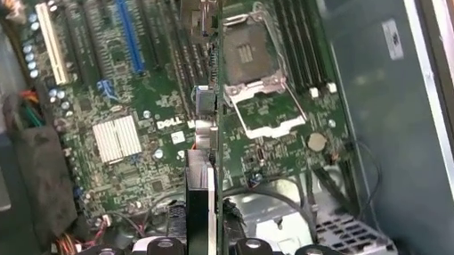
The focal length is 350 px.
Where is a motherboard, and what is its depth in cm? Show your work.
Pixel: (110, 51)
Opposite edges: (44, 91), (320, 25)
Size in the image = √((320 − 44)² + (91 − 25)²) = 284 px
Actual size ≈ 30.9 cm
Distance = focal length × actual size / size in the image = 350 × 30.9 / 284 = 38.1 cm
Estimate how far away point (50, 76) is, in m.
0.375
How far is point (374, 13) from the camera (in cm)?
28.6
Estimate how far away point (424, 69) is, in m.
0.241
